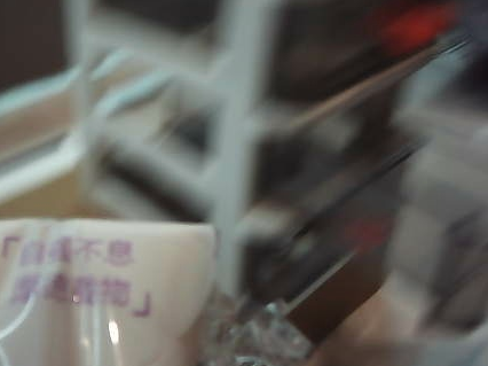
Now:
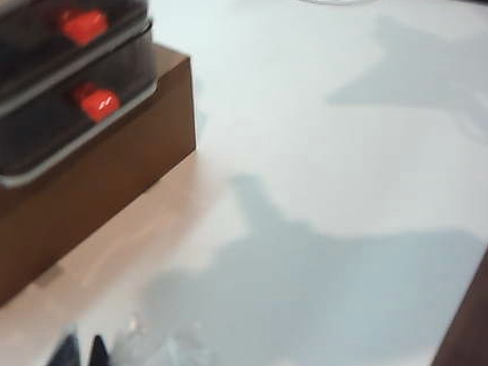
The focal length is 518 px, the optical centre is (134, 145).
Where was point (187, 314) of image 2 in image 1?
out of view
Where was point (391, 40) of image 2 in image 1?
out of view
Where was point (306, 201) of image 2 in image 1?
out of view
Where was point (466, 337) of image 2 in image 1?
out of view
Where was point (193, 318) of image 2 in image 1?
out of view
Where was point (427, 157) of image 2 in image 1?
out of view
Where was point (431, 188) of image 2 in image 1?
out of view
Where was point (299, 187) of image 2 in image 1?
out of view
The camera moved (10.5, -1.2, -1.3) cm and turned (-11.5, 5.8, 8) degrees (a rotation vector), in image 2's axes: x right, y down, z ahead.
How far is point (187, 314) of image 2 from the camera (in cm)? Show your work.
Match in image 1: out of view, so can't triangulate
Estimated depth ~ 32.2 cm
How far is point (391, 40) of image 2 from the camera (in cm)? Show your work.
Match in image 1: out of view, so can't triangulate
Estimated depth ~ 51.6 cm
